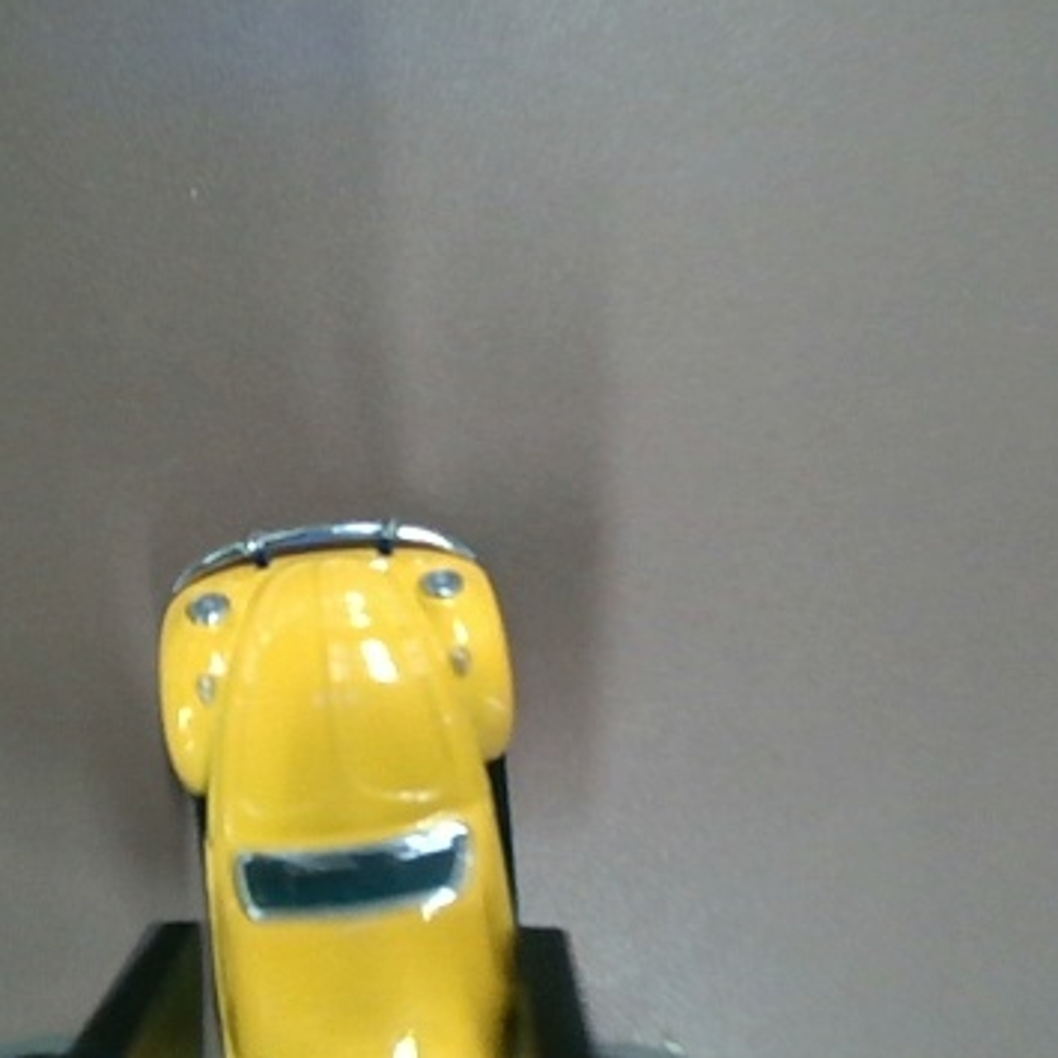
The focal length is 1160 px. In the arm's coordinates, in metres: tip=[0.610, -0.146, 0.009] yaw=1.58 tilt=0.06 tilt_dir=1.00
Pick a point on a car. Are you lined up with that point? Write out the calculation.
Car: at (356, 895)
Where the gripper would land: (360, 990)
Offset right in the image: about -0.001 m
Offset up in the image: about 0.024 m
Image right, in the arm's axes = (cos(yaw), sin(yaw)) = (cos(1.58), sin(1.58)) = (-0.009, 1.000)
Image up, in the arm's axes = (-sin(yaw), cos(yaw)) = (-1.000, -0.009)
Move = offset right * image right + offset up * image up = -0.001 * (-0.009, 1.000) + 0.024 * (-1.000, -0.009) = (-0.024, -0.001) m
New position = tip + move = (0.610, -0.146) + (-0.024, -0.001) = (0.586, -0.147) m
Length of the move = sqrt((-0.024)^2 + (-0.001)^2) = 0.024 m
Lined up (within 0.02 m)? 0.024 >= 0.02, so no
